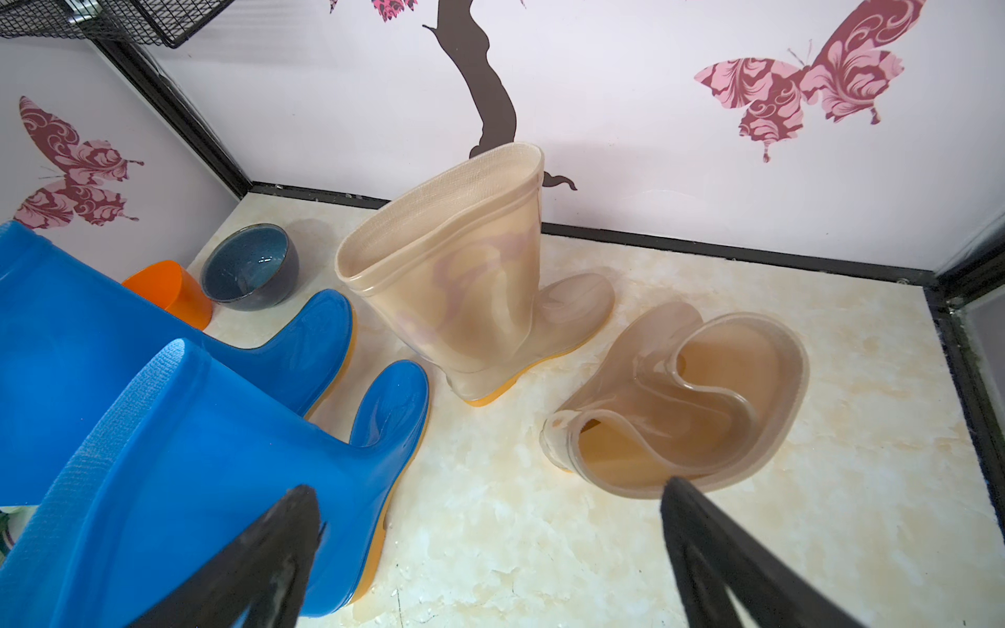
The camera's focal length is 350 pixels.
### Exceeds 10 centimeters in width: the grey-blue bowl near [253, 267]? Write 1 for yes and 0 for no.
1

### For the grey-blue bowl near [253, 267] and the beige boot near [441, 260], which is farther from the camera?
The grey-blue bowl is deeper.

